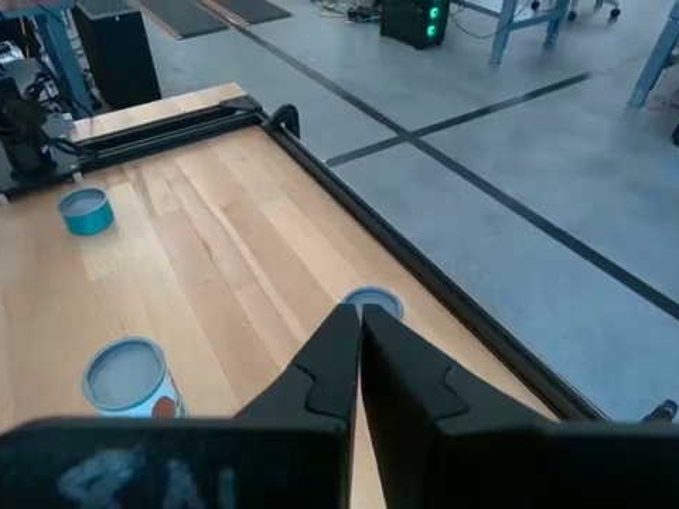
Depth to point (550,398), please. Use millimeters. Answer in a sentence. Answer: The camera sees point (550,398) at a depth of 429 millimeters.
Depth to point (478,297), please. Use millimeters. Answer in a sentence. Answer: The camera sees point (478,297) at a depth of 1697 millimeters.
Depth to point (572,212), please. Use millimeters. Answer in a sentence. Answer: The camera sees point (572,212) at a depth of 2095 millimeters.
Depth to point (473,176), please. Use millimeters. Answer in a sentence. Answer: The camera sees point (473,176) at a depth of 2285 millimeters.
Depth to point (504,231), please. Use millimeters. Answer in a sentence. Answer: The camera sees point (504,231) at a depth of 1978 millimeters.
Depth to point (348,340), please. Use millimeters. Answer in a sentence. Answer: The camera sees point (348,340) at a depth of 84 millimeters.
